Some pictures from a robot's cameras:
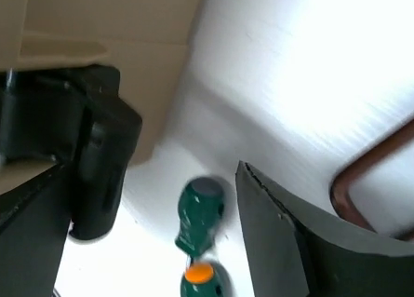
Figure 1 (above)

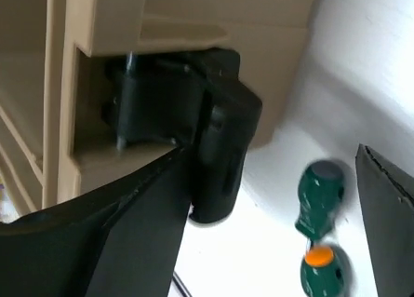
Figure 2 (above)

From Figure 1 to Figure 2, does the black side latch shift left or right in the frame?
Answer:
Right
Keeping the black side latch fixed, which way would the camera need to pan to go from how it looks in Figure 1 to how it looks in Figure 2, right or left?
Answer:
Left
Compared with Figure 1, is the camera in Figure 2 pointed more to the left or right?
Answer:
Left
